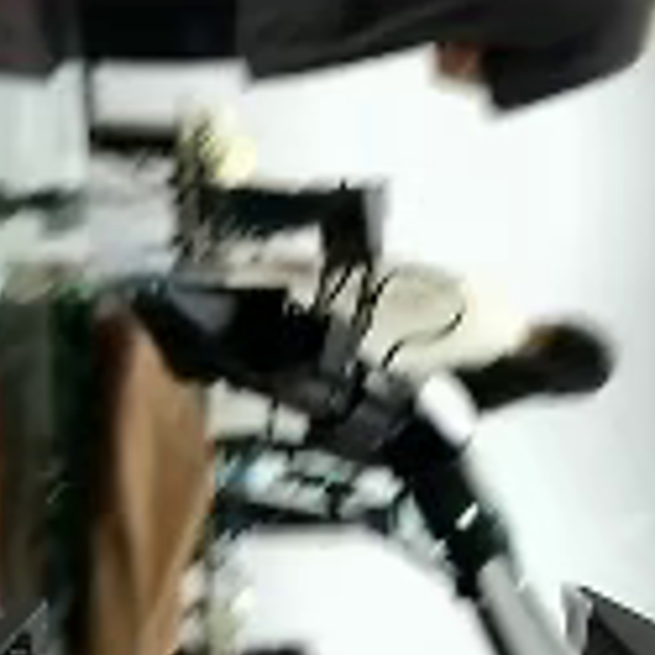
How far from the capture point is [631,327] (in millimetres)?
5064

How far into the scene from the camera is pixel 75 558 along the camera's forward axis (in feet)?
3.30

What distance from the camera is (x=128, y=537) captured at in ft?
3.27

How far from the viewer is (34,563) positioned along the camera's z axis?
2.927 feet

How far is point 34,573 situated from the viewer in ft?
2.92

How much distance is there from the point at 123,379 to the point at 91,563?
0.499 ft

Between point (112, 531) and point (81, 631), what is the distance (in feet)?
0.29

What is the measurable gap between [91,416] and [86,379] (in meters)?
0.03

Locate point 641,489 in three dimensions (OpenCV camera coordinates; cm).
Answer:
(131.6, 68.0, 525.7)

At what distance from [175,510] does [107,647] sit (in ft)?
0.43

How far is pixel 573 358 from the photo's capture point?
2578 mm

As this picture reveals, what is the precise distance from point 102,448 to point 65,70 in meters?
0.30

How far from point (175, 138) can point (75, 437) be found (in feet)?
6.06

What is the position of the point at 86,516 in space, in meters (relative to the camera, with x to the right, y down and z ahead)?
(-0.194, 0.151, 0.999)

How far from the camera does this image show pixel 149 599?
1.03m

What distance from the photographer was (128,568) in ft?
3.29

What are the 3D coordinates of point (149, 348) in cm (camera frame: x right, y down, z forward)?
(-14.3, 1.7, 101.2)

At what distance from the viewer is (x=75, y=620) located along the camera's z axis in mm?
1002
